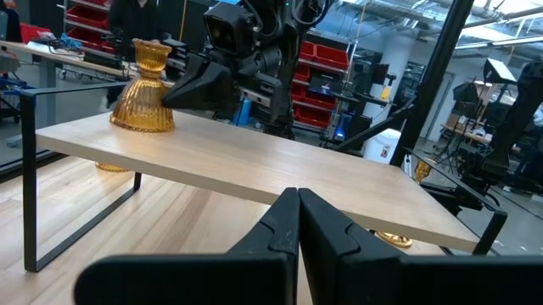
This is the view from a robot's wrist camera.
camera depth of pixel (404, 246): 0.50m.
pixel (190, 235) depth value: 0.38m.
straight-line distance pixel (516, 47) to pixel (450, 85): 1.07m.
